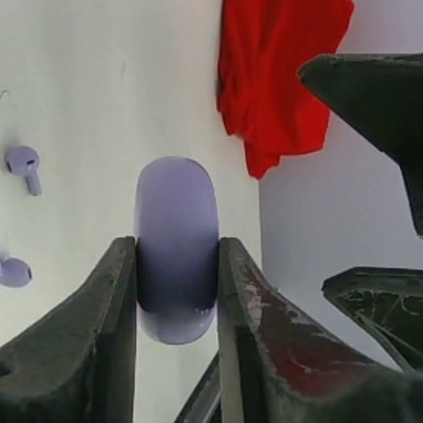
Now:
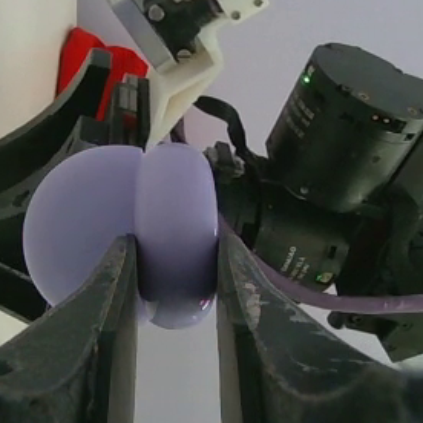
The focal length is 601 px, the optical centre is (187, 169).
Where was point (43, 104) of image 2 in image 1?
[209, 24]
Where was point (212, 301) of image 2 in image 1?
moved
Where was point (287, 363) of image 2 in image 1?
on the gripper
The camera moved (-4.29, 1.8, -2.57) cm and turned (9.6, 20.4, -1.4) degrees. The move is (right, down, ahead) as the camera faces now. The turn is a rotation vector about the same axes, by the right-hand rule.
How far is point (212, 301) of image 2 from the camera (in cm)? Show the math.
Same point in image 1: it moved, so can't triangulate
Depth by eye ≈ 14.3 cm
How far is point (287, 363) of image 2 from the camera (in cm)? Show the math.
Same point in image 1: it moves with the camera, so can't triangulate
Depth by eye ≈ 7.5 cm
